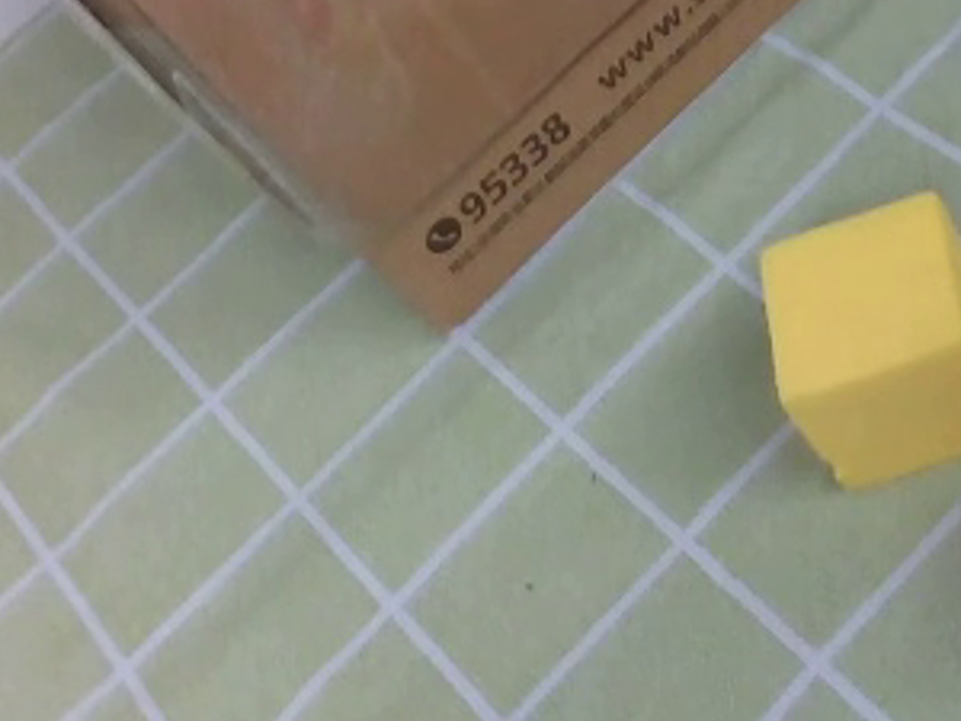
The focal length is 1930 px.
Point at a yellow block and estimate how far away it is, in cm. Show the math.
Location: (888, 363)
Endpoints: (842, 221), (924, 467)
Size in the image = √((924 − 842)² + (467 − 221)²) = 259 px
Real size ≈ 4.8 cm
Distance = focal length × real size ÷ size in the image = 1930 × 4.8 ÷ 259 = 35.8 cm
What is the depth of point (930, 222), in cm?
34.7
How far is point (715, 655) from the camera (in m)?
0.352
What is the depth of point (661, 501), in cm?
37.6
